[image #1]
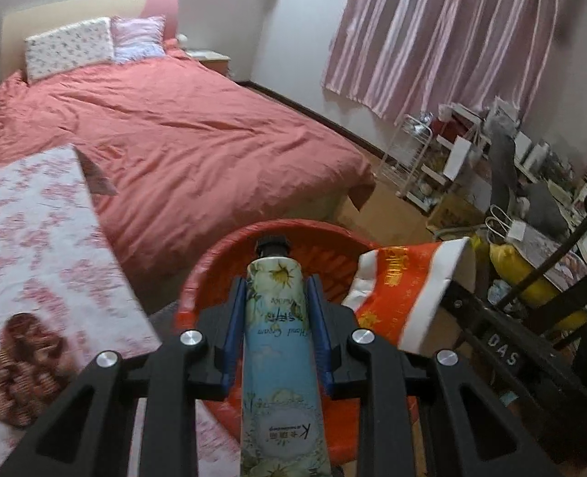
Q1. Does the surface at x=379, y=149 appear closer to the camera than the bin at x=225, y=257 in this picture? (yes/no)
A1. No.

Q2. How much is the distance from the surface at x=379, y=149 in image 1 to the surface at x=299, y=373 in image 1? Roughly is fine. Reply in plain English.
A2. The straight-line distance between the surface at x=379, y=149 in image 1 and the surface at x=299, y=373 in image 1 is 2.54 m.

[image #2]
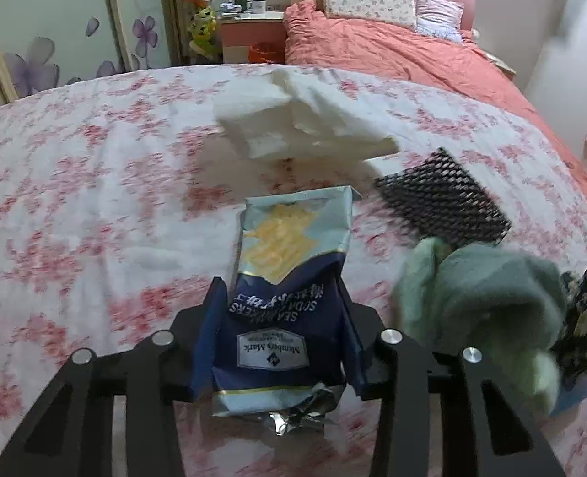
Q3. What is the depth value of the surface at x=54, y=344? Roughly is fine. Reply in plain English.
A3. The camera is separated from the surface at x=54, y=344 by 0.10 m.

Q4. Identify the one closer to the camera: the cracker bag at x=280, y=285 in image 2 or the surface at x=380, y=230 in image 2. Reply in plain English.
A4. Weighing the cracker bag at x=280, y=285 in image 2 against the surface at x=380, y=230 in image 2 for camera distance, the nearer is the cracker bag at x=280, y=285 in image 2.

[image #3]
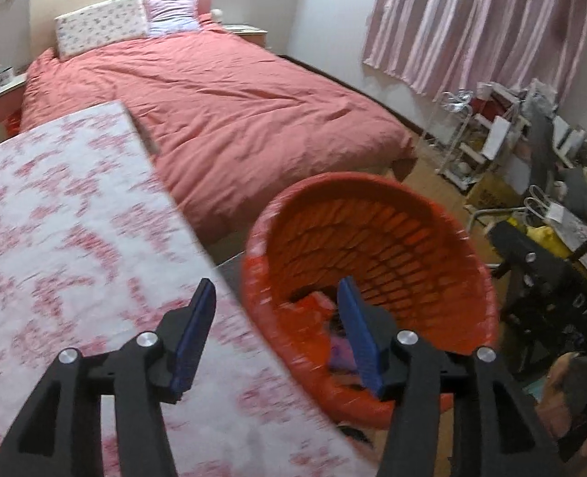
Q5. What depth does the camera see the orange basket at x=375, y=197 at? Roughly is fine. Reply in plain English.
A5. In camera coordinates, the orange basket at x=375, y=197 has a depth of 0.34 m.

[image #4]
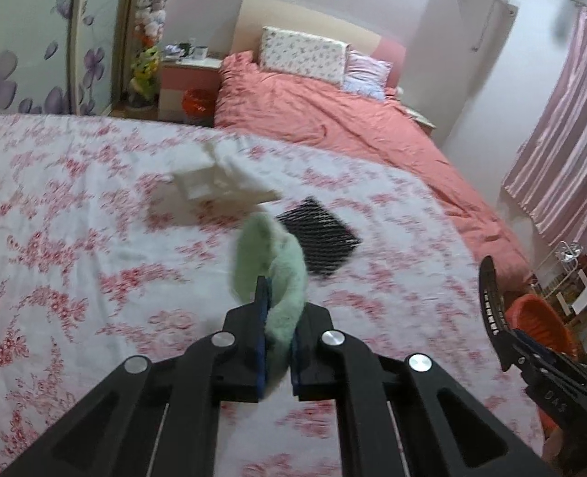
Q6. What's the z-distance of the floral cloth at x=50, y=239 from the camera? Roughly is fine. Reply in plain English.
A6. Relative to the camera, the floral cloth at x=50, y=239 sits at a depth of 0.18 m.

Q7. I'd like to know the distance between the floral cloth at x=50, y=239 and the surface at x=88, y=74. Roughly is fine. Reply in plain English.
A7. A string stretched from the floral cloth at x=50, y=239 to the surface at x=88, y=74 would measure 1.68 m.

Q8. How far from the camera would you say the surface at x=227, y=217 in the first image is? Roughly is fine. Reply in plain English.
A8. The depth of the surface at x=227, y=217 in the first image is 0.69 m.

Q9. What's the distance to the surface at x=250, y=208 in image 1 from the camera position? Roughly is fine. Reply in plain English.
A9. The range from the camera to the surface at x=250, y=208 in image 1 is 0.74 m.

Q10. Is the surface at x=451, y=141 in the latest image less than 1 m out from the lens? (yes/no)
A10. No.

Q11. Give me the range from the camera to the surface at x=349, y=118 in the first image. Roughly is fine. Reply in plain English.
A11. The surface at x=349, y=118 in the first image has a depth from the camera of 2.41 m.

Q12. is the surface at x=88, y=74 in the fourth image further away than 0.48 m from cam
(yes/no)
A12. Yes.

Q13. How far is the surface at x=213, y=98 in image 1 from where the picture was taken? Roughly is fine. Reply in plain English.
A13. The surface at x=213, y=98 in image 1 appears at a camera distance of 1.21 m.

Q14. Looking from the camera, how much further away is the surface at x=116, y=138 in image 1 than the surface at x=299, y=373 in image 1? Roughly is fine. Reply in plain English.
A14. From the viewpoint, the surface at x=116, y=138 in image 1 is farther than the surface at x=299, y=373 in image 1 by approximately 0.70 m.

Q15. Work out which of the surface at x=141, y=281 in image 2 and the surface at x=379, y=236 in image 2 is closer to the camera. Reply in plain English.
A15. From the camera's viewpoint, the closer of the surface at x=141, y=281 in image 2 and the surface at x=379, y=236 in image 2 is the surface at x=141, y=281 in image 2.

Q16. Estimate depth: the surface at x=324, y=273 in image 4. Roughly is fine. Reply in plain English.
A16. The range from the camera to the surface at x=324, y=273 in image 4 is 0.27 m.

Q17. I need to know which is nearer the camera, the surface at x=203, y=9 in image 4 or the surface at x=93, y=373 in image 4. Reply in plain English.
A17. Checking the surface at x=203, y=9 in image 4 against the surface at x=93, y=373 in image 4, the one with less depth is the surface at x=93, y=373 in image 4.

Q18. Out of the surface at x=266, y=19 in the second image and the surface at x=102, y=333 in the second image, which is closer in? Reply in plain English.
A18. Of the surface at x=266, y=19 in the second image and the surface at x=102, y=333 in the second image, the lower depth value goes to the surface at x=102, y=333 in the second image.

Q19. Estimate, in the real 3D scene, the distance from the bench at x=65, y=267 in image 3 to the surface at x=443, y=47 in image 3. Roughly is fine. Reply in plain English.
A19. As the crow flies, the bench at x=65, y=267 in image 3 to the surface at x=443, y=47 in image 3 is 2.41 m.

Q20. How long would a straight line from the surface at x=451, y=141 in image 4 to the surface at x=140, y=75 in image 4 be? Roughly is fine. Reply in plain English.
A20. In the real scene, the surface at x=451, y=141 in image 4 and the surface at x=140, y=75 in image 4 are separated by 3.24 m, point to point.

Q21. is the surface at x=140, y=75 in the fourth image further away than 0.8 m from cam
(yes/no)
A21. Yes.

